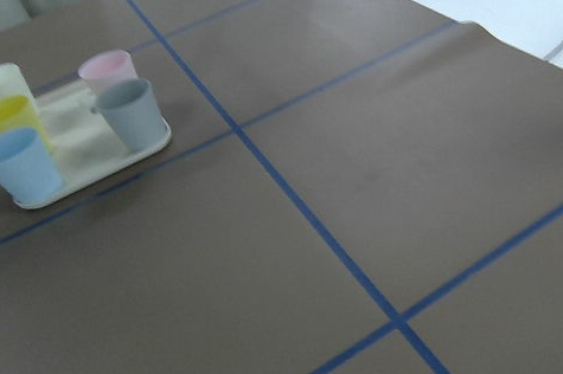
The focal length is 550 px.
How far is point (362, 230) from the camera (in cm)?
58.3
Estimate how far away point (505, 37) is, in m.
1.027
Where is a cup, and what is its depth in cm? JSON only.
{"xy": [16, 158], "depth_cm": 66.5}
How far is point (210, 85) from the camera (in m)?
0.880
